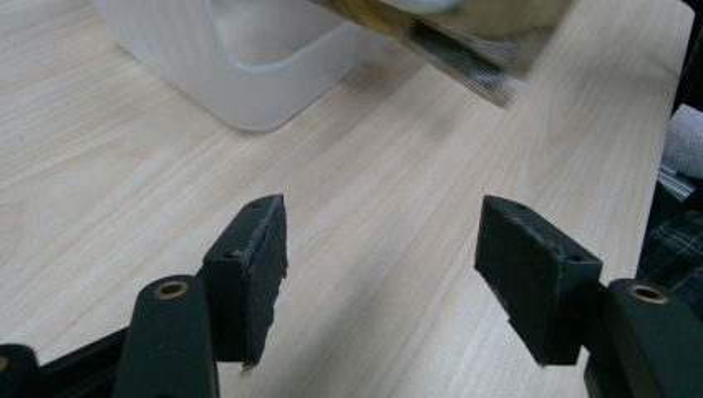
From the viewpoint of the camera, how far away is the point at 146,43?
0.188m

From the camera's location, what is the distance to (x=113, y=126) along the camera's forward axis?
189 mm

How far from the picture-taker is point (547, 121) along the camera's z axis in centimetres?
25.2

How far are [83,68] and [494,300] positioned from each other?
259 millimetres

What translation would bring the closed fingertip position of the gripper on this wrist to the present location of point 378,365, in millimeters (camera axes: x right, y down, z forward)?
(2, 61, 35)

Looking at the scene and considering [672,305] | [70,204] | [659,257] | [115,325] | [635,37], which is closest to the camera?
[672,305]

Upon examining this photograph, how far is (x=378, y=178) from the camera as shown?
20.1cm

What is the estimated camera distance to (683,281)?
269 mm

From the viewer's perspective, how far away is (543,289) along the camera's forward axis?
0.074m

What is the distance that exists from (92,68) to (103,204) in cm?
9.7

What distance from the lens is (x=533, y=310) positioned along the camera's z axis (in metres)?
0.077

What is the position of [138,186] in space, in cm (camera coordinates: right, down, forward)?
(-10.3, -0.6, 17.4)

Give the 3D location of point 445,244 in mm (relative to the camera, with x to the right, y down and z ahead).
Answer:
(48, 23, 185)

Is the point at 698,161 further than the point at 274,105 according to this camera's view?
Yes

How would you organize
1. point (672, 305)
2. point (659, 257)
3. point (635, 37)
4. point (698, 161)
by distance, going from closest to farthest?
1. point (672, 305)
2. point (659, 257)
3. point (635, 37)
4. point (698, 161)

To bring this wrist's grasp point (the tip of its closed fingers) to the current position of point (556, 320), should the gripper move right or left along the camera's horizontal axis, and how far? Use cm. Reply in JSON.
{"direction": "right", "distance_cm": 3.1}

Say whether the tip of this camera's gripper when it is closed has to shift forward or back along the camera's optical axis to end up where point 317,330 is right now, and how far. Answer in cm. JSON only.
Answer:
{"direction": "forward", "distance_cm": 3.9}

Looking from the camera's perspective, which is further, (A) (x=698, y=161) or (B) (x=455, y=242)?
(A) (x=698, y=161)

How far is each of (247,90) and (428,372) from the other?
146mm

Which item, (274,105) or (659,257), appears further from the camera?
(659,257)

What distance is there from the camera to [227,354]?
0.215 ft

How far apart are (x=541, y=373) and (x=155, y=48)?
24.4 centimetres

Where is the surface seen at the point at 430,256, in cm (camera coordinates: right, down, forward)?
(3.9, 2.8, 18.0)

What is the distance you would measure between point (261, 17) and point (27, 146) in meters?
0.158

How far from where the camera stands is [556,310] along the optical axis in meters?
0.071

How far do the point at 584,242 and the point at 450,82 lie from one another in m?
0.137

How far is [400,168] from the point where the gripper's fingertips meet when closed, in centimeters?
9.9
